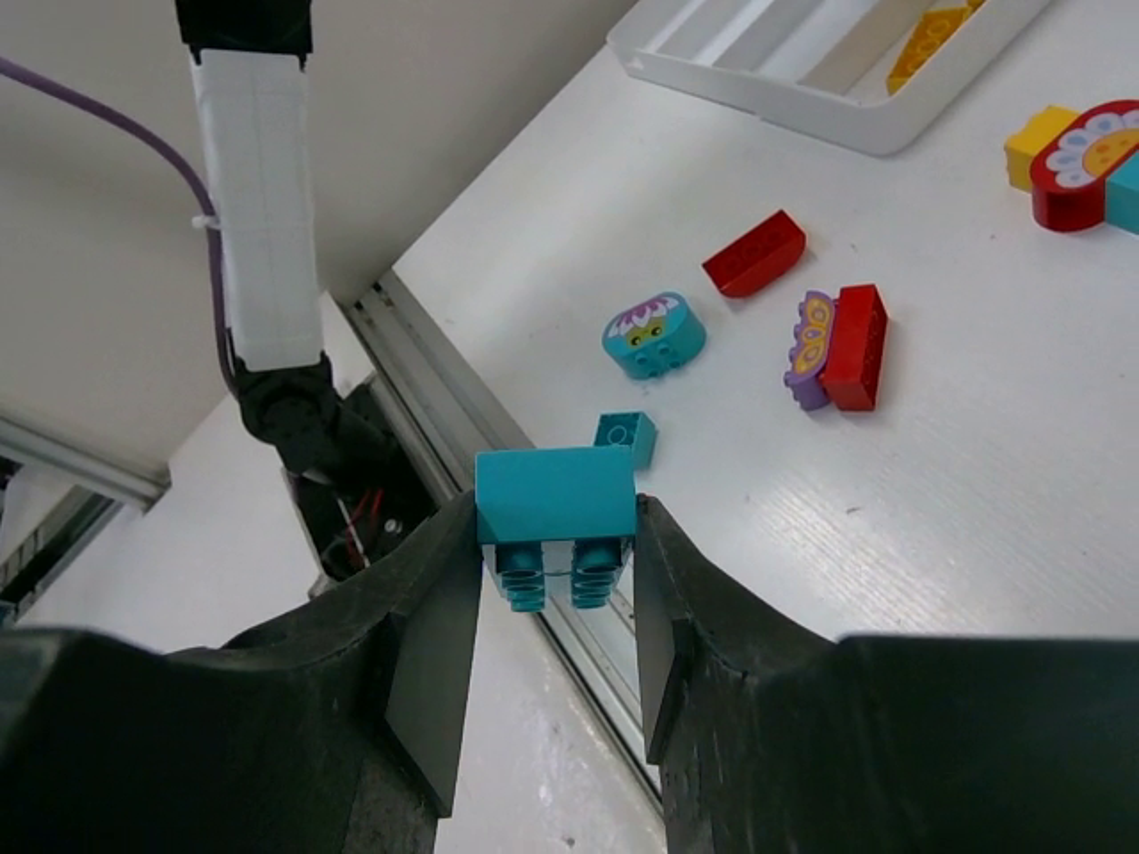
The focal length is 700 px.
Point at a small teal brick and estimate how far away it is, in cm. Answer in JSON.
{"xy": [618, 427], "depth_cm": 44.2}
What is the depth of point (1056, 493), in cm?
31.3
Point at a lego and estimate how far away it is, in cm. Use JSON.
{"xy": [773, 248], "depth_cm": 44.5}
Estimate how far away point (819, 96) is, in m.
0.461
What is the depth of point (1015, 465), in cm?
32.8
